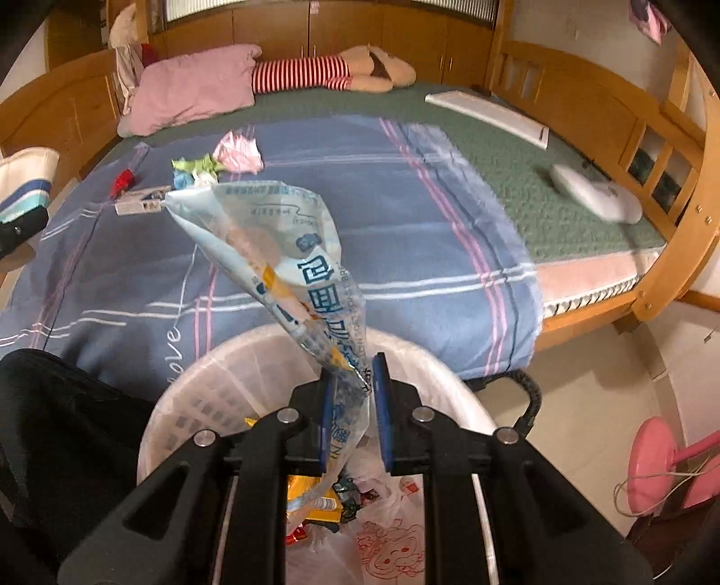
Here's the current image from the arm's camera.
For the surface at x=429, y=254 versus the surface at x=555, y=231, the deeper object is the surface at x=555, y=231.
The surface at x=518, y=290 lies at roughly 32 cm from the camera.
Of the surface at x=324, y=500 and the surface at x=343, y=113, the one in front from the camera's view is the surface at x=324, y=500.
Relative to the camera, the surface at x=189, y=453 sits at a depth of 5 cm.
The camera sees the surface at x=339, y=365 at a depth of 10 cm.
The surface at x=343, y=113 and the surface at x=339, y=365 are 80 cm apart.
